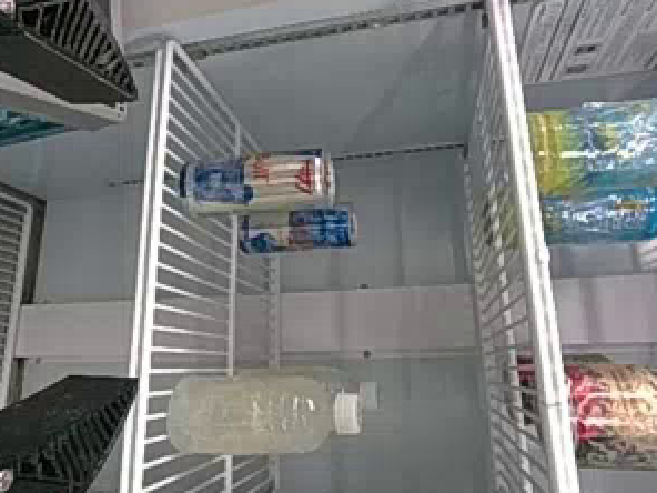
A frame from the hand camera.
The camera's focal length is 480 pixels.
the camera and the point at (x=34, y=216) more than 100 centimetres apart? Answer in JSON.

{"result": false}

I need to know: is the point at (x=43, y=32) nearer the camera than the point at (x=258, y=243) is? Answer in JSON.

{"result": true}

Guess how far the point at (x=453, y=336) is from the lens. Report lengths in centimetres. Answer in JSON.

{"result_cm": 63.5}

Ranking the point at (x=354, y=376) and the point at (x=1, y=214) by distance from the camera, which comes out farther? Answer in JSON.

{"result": "point at (x=1, y=214)"}

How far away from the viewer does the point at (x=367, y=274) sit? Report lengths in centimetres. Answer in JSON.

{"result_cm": 70.0}

